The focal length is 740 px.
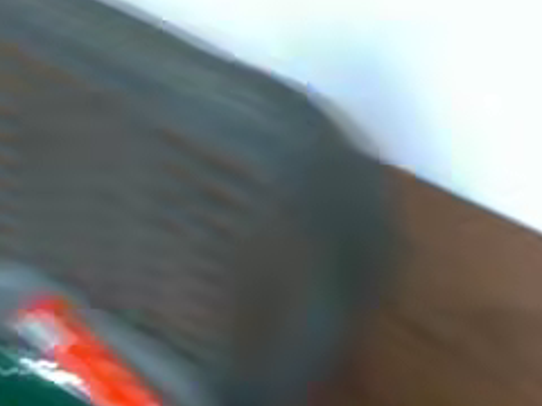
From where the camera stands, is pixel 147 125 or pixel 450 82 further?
pixel 450 82

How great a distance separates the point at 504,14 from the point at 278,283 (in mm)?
268

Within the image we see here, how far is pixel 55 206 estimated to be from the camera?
45.0 centimetres

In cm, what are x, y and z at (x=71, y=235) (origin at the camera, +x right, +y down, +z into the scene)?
(-13.0, 2.1, 46.2)

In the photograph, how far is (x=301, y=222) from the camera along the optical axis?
1.052ft

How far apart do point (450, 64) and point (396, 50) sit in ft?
0.137

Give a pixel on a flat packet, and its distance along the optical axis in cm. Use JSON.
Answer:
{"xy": [32, 395], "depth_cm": 46.3}

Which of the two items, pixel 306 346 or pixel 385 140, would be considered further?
pixel 385 140

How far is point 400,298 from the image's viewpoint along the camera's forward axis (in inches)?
23.06

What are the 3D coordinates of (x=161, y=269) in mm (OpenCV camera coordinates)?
(-65, 39, 425)

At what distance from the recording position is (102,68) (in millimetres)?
336

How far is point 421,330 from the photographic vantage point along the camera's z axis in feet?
1.875

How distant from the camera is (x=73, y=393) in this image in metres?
0.468

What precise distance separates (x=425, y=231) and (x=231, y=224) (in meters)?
0.304

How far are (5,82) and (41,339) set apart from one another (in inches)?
7.45

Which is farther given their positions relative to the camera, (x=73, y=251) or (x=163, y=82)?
(x=73, y=251)

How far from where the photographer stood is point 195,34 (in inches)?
26.46

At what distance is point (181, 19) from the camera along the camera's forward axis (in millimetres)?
664
